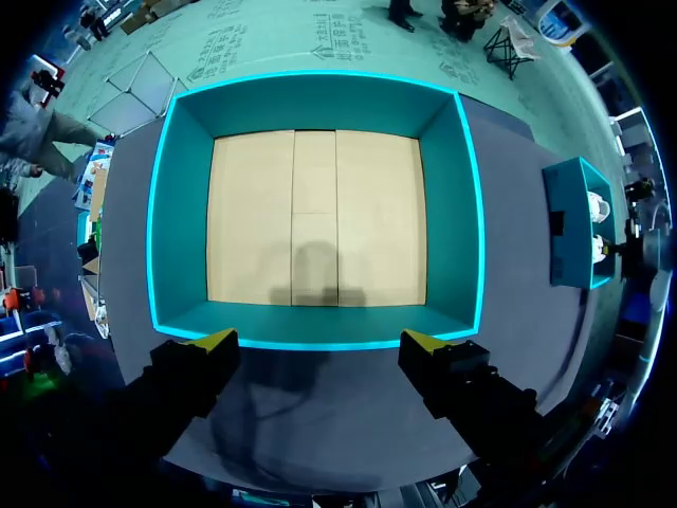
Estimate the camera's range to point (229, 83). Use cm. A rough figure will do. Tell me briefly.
Point (229, 83) sits 19 cm from the camera.
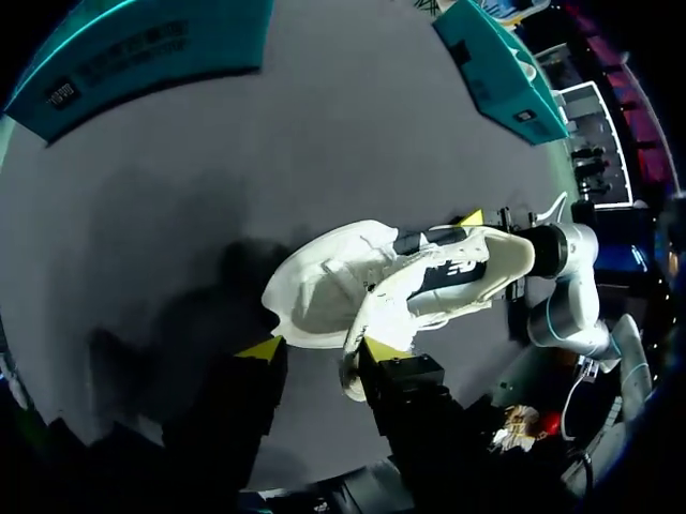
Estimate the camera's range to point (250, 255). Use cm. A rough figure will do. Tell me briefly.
Point (250, 255) sits 20 cm from the camera.
